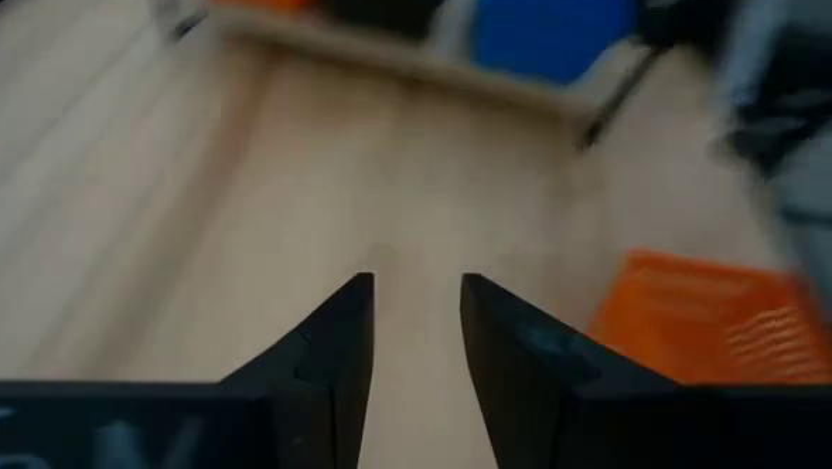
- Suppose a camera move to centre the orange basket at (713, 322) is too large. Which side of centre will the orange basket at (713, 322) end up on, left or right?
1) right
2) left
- 2)
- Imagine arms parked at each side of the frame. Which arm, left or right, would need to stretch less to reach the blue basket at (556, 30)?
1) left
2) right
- 2)
